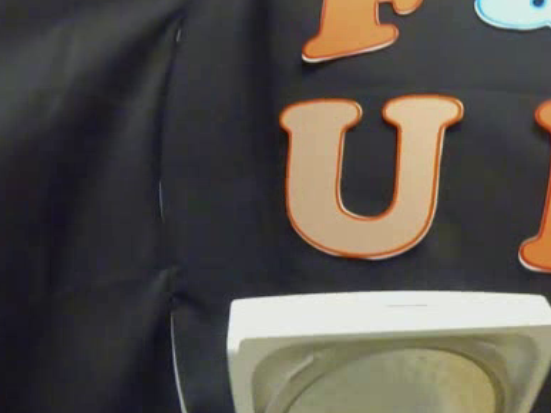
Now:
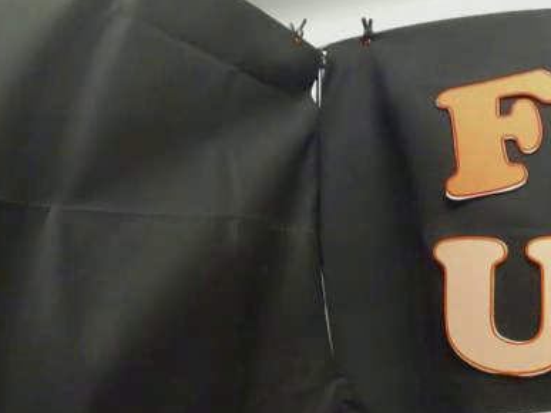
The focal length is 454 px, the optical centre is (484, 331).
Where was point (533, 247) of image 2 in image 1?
[392, 107]
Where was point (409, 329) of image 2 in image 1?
[253, 212]
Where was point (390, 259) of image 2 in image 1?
[238, 134]
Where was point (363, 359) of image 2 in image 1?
[198, 250]
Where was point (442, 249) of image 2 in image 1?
[289, 115]
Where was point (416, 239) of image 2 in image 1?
[268, 110]
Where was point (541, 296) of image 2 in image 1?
[397, 164]
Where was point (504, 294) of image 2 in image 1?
[354, 161]
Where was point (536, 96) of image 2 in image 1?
out of view
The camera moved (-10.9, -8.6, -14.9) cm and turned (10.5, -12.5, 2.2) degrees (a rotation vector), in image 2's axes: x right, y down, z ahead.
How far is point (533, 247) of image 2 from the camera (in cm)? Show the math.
Same point in image 1: (392, 107)
Lens distortion: too large to triangulate
Estimated depth ~ 88.7 cm
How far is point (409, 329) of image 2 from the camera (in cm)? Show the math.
Same point in image 1: (253, 212)
Lens distortion: too large to triangulate
Estimated depth ~ 102.7 cm
